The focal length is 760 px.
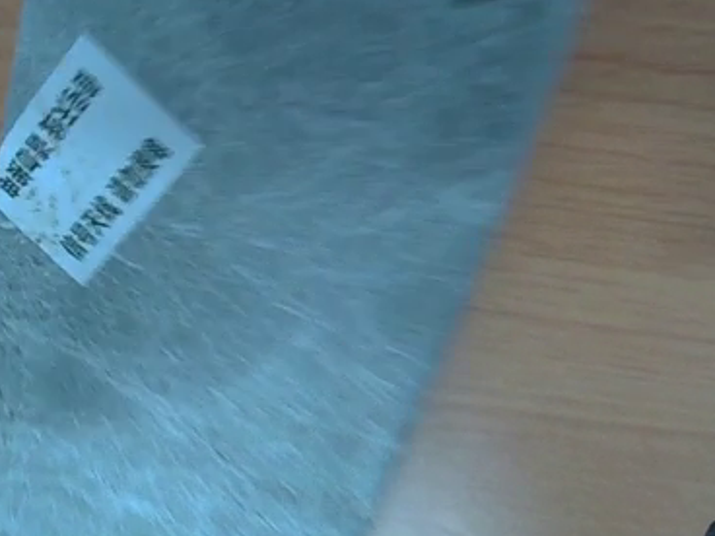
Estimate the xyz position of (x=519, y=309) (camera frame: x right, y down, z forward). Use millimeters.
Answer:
(28, 7, 132)

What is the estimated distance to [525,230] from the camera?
0.127m

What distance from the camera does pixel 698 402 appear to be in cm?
13.3

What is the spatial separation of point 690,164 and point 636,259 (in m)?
0.017

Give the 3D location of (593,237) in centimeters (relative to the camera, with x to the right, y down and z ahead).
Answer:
(3.8, -0.5, 12.7)

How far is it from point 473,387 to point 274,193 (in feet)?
0.197

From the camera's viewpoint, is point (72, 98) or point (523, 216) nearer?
point (72, 98)

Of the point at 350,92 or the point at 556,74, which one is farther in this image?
the point at 556,74

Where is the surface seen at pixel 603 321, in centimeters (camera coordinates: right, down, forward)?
(4.1, 0.9, 13.1)

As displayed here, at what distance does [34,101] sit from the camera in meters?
0.094

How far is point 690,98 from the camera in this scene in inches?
4.69

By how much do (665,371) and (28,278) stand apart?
0.339 feet

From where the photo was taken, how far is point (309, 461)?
10.5 cm

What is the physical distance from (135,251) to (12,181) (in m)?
0.019

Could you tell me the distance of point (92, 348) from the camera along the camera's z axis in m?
0.103

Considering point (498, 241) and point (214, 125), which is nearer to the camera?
point (214, 125)

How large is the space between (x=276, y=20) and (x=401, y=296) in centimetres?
3.7

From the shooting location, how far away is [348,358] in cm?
10.1

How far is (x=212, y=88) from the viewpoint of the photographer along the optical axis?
9.2cm

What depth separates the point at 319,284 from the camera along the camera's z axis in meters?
0.098
